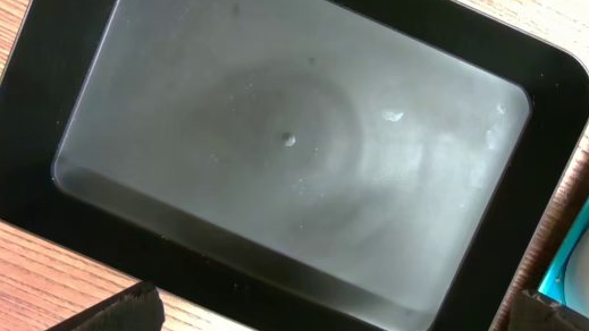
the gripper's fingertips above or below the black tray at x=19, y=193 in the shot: below
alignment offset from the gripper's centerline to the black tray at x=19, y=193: 17.5 centimeters to the left, 2.7 centimeters down
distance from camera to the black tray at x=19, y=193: 20.2 centimeters
